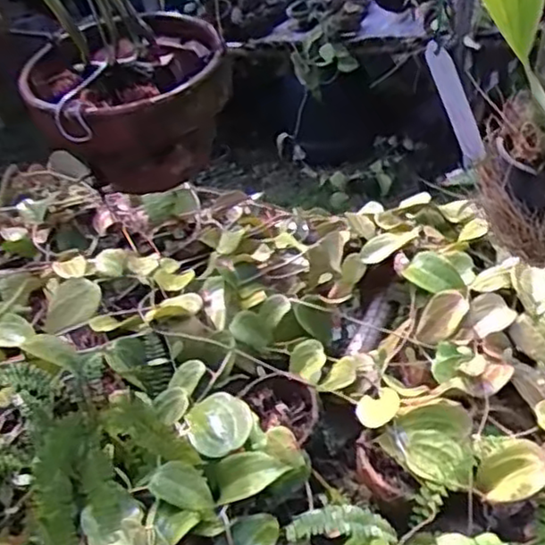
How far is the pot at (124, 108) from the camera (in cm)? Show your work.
Opposite edges: (16, 85), (232, 85)
Real span ≈ 16.5 cm
Span in pixels = 232 - 16 = 216 px
Focal length ≈ 680 px
Depth = focal length * real span / span in pixels = 680 * 16.5 / 216 = 51.9 cm
